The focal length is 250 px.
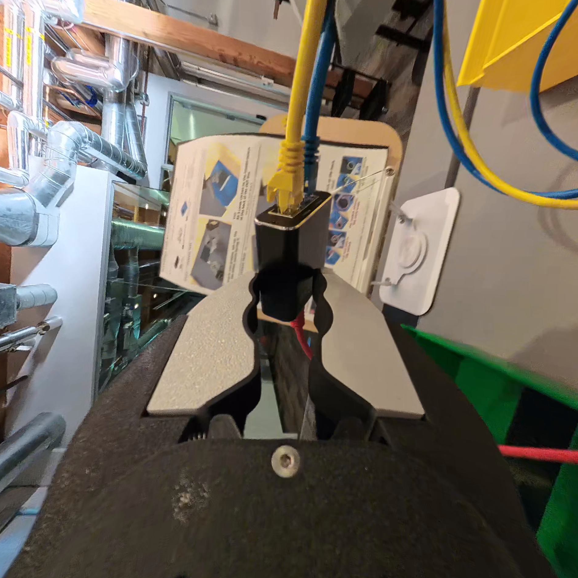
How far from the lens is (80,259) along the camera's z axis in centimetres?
240.2

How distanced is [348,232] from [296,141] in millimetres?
309

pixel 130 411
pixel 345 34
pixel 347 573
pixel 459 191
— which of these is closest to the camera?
pixel 347 573

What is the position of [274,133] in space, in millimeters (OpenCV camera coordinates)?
(-24, -256, 406)

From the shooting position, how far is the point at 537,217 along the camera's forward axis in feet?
0.95

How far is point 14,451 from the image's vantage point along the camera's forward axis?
83.77 inches

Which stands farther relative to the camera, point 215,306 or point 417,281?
point 417,281

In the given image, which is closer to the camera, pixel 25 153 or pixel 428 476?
pixel 428 476

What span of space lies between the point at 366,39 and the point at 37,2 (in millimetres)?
3335

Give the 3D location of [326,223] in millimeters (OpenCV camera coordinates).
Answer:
(19, -34, 126)

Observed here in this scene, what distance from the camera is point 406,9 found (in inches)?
72.43

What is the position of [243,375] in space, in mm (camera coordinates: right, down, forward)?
(-13, 25, 71)

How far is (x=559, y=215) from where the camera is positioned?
0.886 ft

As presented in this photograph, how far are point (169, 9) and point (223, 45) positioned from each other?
2784mm

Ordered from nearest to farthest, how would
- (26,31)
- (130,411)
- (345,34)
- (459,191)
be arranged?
(130,411)
(345,34)
(459,191)
(26,31)

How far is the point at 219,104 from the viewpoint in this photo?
3.55 m

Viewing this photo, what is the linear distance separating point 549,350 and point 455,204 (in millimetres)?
252

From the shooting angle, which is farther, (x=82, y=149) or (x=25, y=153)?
(x=82, y=149)

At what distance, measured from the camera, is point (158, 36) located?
87.47 inches

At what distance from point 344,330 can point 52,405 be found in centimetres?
370.0

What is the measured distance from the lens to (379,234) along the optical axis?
372mm

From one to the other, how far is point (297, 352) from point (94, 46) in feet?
14.39

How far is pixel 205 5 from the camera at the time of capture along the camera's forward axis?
386.8 cm
